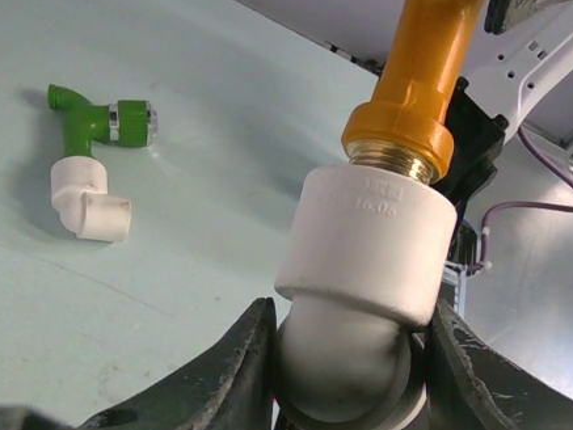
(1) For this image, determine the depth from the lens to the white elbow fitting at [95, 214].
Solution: Around 38.9 cm.
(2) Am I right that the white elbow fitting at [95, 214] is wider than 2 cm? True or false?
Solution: True.
